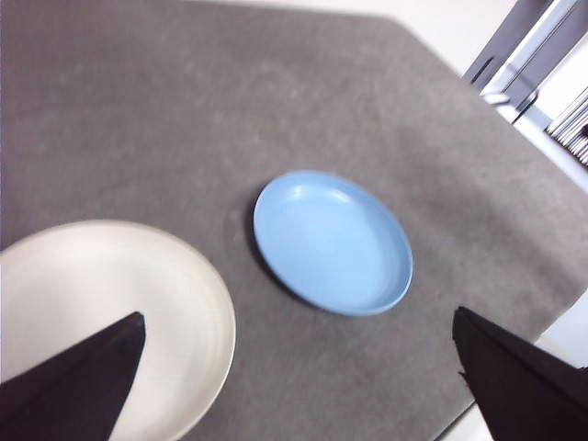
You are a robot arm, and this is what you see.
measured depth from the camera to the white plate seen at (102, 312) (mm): 354
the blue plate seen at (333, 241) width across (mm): 200
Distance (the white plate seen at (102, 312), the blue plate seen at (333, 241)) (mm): 262
